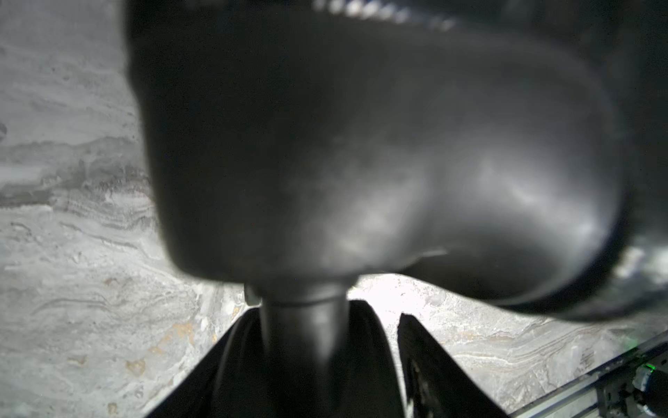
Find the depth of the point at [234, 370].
Roughly 0.06 metres from the viewpoint.
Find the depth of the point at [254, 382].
Roughly 0.06 metres from the viewpoint.
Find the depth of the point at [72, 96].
Roughly 0.20 metres from the viewpoint.
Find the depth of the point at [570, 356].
Roughly 0.35 metres from the viewpoint.
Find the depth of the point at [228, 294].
Roughly 0.23 metres from the viewpoint.
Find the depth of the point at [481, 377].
Roughly 0.31 metres from the viewpoint.
